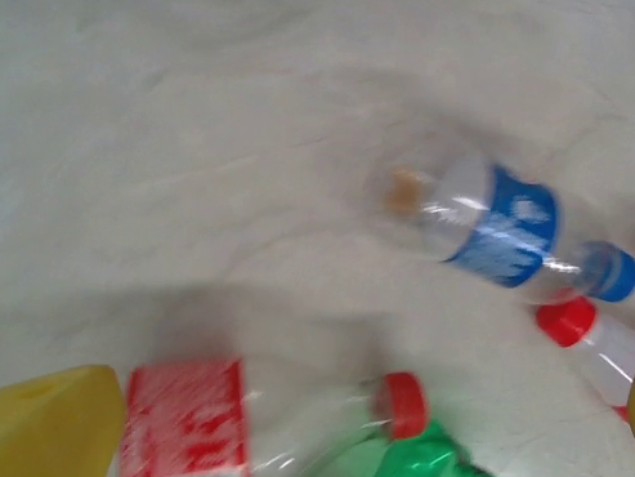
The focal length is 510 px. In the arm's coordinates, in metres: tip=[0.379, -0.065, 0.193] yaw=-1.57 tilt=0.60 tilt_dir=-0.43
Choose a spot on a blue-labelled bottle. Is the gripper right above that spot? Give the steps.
Blue-labelled bottle: pixel (508, 226)
Going straight down, the gripper lands at: (278, 297)
Error right in the image: about 0.096 m
Error up in the image: about 0.035 m
Image right, in the arm's axes = (cos(yaw), sin(yaw)) = (cos(-1.57), sin(-1.57)) = (0.001, -1.000)
Image up, in the arm's axes = (-sin(yaw), cos(yaw)) = (1.000, 0.001)
Move = error right * image right + error up * image up = 0.096 * (0.001, -1.000) + 0.035 * (1.000, 0.001) = (0.035, -0.096) m
New position = tip + move = (0.379, -0.065) + (0.035, -0.096) = (0.414, -0.161) m
Distance to move = sqrt(0.035^2 + (-0.096)^2) = 0.102 m
Lined up (within 0.02 m)? 0.102 >= 0.02, so no
